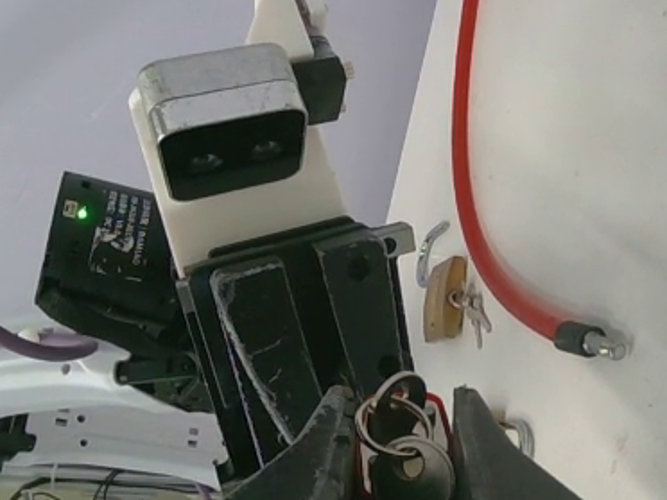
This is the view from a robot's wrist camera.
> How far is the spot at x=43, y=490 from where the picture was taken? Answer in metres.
0.879
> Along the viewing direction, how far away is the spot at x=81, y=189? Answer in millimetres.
297
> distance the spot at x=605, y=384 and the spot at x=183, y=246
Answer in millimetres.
223
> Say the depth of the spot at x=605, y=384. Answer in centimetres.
33.6
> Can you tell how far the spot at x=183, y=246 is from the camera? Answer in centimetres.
22.8
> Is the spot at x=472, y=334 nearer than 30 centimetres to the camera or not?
No
